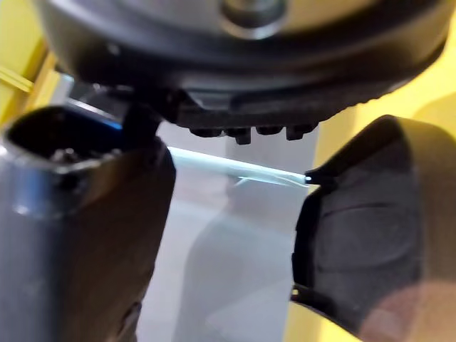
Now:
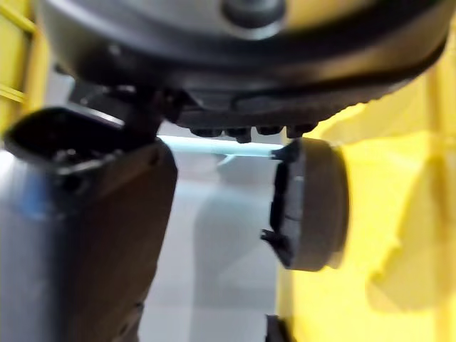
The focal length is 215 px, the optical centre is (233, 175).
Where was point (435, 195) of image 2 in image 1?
out of view
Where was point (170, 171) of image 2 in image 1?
on the gripper
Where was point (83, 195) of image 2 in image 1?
on the gripper
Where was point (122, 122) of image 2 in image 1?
moved
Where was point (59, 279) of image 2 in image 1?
on the gripper
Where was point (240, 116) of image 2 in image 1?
on the gripper
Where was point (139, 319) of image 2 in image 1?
on the gripper
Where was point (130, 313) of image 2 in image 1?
on the gripper
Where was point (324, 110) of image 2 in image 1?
on the gripper
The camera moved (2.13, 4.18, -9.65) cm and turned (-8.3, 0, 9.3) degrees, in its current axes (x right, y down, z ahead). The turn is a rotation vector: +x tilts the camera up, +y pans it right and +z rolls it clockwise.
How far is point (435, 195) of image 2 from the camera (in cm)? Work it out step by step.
In image 1: out of view, so can't triangulate
Depth by eye ≈ 12.0 cm
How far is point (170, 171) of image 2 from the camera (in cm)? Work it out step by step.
In image 1: it moves with the camera, so can't triangulate
Depth by eye ≈ 7.0 cm
